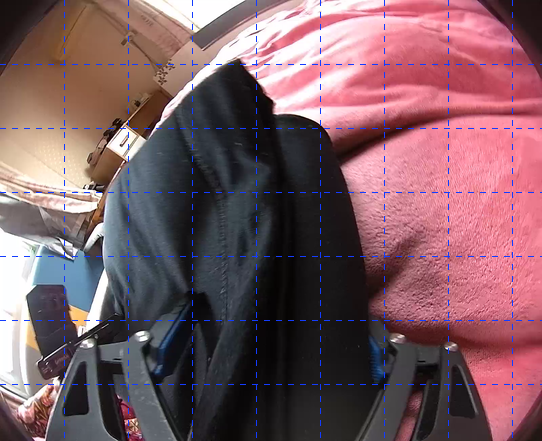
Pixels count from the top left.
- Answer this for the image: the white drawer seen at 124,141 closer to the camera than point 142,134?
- Yes
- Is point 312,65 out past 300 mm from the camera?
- No
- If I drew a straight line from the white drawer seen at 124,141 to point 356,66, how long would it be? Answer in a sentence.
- As the crow flies, the white drawer seen at 124,141 to point 356,66 is 1682 mm.
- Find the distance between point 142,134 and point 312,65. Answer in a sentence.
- The straight-line distance between point 142,134 and point 312,65 is 1929 mm.
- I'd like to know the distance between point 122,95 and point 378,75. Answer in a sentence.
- Taking depth into account, point 122,95 and point 378,75 are 2467 mm apart.
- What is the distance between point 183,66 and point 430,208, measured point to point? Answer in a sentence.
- The vector from point 183,66 to point 430,208 has a length of 2056 mm.
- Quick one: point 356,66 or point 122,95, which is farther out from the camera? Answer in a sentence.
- Between point 356,66 and point 122,95, the one that lies farther from the camera is point 122,95.
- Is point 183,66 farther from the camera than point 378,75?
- Yes
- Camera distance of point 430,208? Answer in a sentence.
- Measured from the camera, point 430,208 is 91 mm away.
